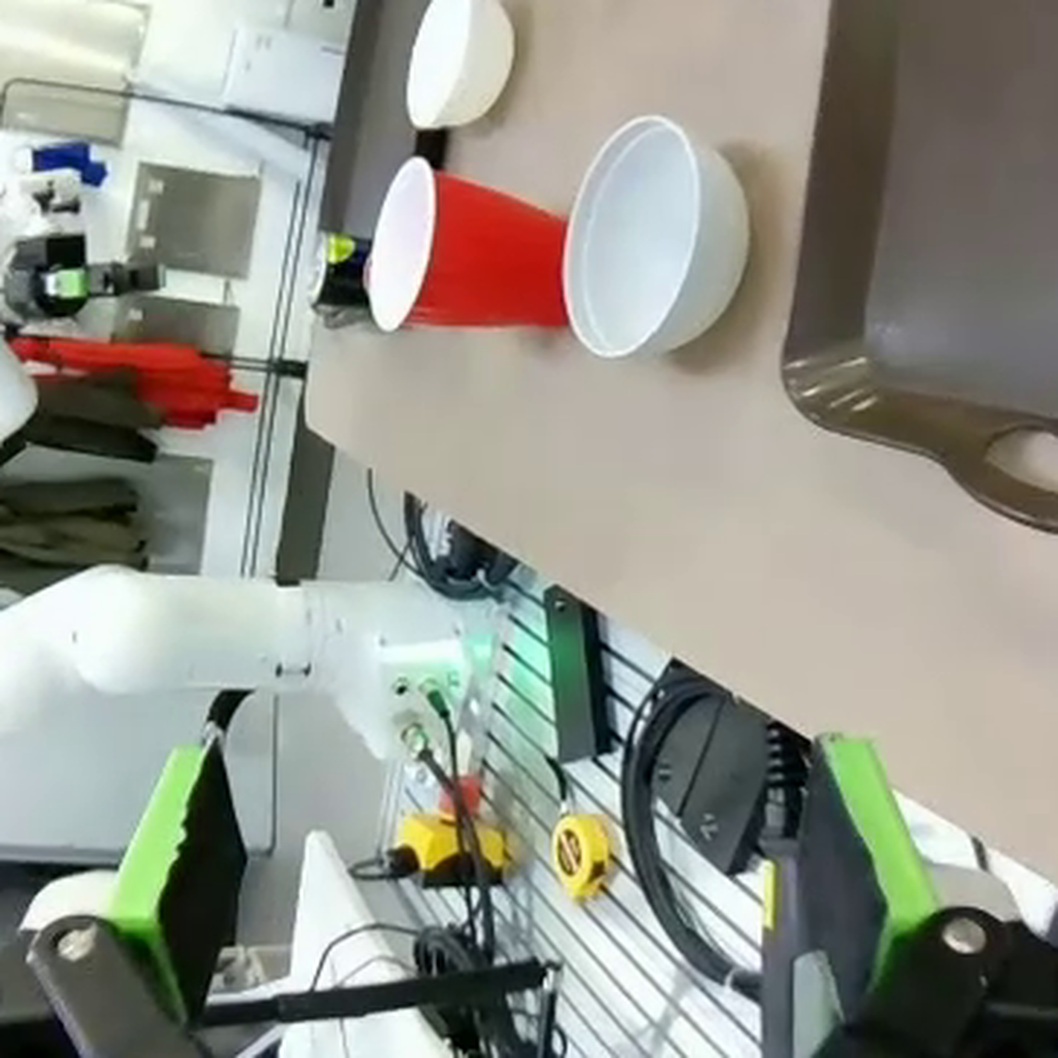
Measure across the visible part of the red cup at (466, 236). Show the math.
True size: about 7.8 cm
Edges: (466, 181), (466, 324)
Apparent size = 324 - 181 = 143 px
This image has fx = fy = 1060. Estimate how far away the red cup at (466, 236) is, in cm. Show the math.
Distance = focal length * true size / apparent size = 1060 * 7.8 / 143 = 57.8 cm
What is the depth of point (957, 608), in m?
0.342
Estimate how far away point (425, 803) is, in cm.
104.7
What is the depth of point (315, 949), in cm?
118.9
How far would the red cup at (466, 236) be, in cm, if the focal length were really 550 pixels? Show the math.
Distance = focal length * true size / apparent size = 550 * 7.8 / 143 = 30.0 cm
